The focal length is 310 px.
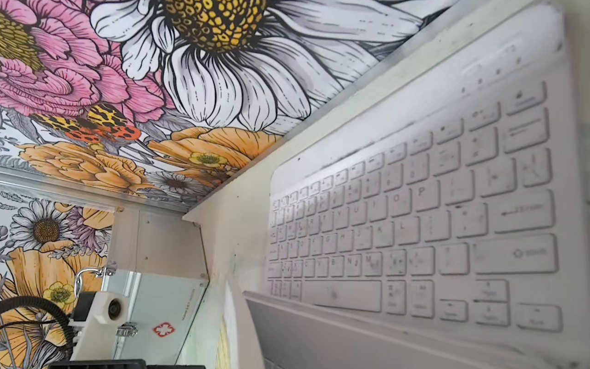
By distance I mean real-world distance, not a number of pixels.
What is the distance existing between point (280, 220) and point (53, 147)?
1.434 feet

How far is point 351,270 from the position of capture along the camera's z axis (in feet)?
0.745

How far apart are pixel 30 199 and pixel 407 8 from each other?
0.779m

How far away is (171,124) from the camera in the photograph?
0.390m

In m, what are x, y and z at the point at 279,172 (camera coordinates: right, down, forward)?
(-0.020, -0.010, 0.349)

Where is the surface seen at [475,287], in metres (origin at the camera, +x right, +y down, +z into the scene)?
(0.086, 0.048, 0.159)

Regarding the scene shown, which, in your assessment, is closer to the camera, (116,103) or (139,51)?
(139,51)

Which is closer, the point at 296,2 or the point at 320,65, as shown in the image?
the point at 296,2

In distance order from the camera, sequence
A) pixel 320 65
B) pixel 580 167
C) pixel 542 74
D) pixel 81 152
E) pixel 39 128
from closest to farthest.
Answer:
1. pixel 580 167
2. pixel 542 74
3. pixel 320 65
4. pixel 39 128
5. pixel 81 152

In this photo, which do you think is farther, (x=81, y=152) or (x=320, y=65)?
(x=81, y=152)

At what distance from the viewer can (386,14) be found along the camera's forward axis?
0.245 metres

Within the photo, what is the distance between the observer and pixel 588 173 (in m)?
0.143

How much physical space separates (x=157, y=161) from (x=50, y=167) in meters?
0.273

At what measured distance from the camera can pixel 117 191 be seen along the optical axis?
0.688m

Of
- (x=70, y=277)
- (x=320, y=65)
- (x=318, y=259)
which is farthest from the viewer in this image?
(x=70, y=277)

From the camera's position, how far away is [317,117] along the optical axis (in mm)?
349

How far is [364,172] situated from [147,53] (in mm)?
214

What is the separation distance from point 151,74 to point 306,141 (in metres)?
0.166

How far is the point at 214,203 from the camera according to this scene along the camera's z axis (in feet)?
1.752

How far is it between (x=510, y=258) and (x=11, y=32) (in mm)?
398

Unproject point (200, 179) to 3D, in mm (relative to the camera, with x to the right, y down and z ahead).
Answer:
(-182, -7, 569)

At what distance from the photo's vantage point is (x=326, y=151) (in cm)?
28.6

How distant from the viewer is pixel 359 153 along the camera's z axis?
25.1 cm
